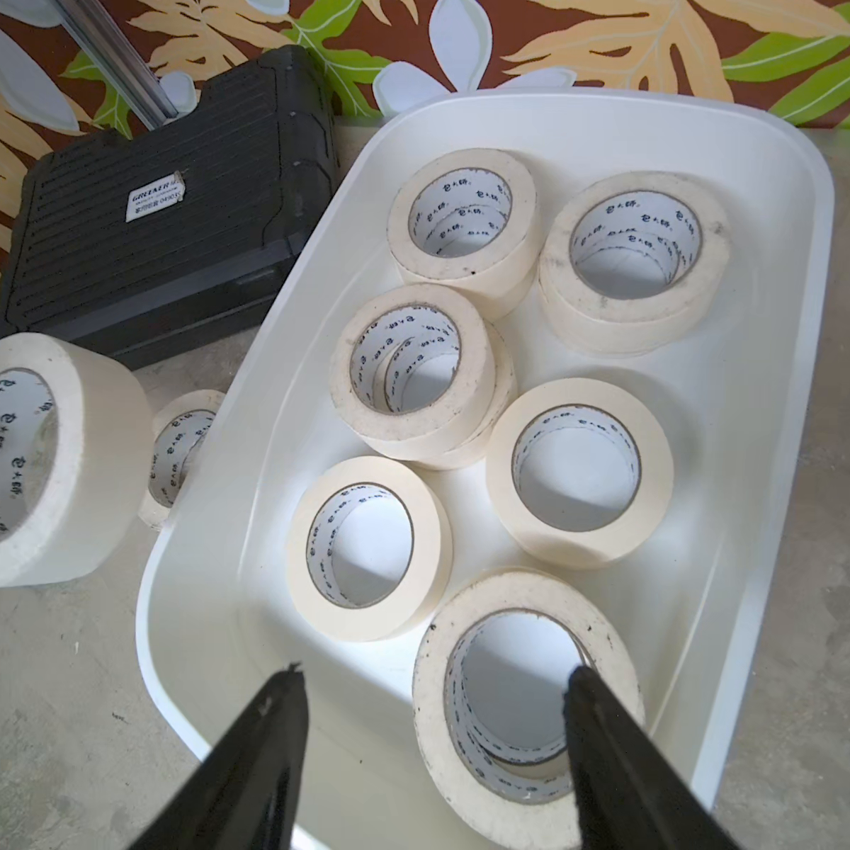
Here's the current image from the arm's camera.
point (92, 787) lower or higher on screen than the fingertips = lower
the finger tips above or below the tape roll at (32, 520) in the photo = below
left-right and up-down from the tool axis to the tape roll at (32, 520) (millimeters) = 181 to the left / 45 down
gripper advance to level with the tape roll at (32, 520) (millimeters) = 111
